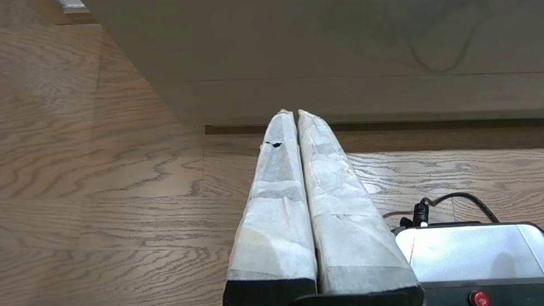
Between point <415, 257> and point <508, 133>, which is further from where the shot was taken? point <508, 133>
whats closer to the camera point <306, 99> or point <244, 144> point <306, 99>
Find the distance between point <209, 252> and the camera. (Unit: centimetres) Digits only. 87.6
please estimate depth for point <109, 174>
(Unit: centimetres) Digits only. 92.5
